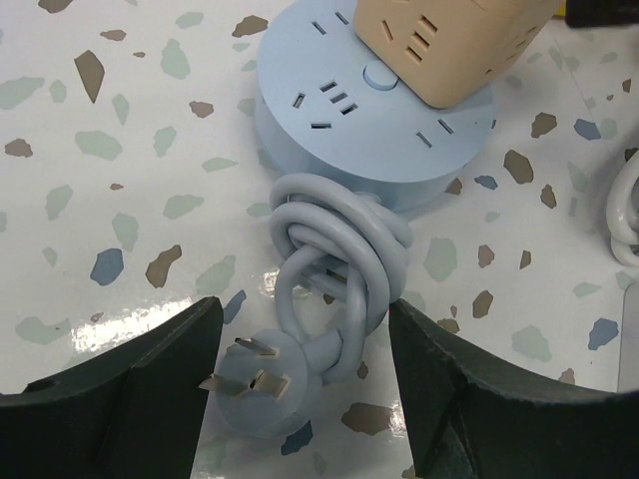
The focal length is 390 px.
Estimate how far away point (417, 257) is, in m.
0.18
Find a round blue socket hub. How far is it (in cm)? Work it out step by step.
Location: (337, 119)
Edge pixels: (260, 48), (456, 175)
Size in pixels = sqrt((456 - 260)^2 + (175 - 48)^2) = 234 px
Real size: about 9.0 cm
Distance from the camera = focal length * real size / size in pixels = 390 * 9.0 / 234 = 15.0 cm
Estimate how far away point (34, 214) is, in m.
0.16
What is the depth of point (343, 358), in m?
0.14
